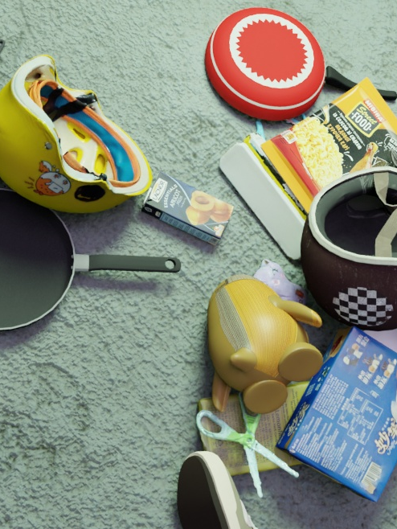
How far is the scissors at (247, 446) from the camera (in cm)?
102.0
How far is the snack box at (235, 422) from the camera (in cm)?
109.5
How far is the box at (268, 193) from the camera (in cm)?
120.3
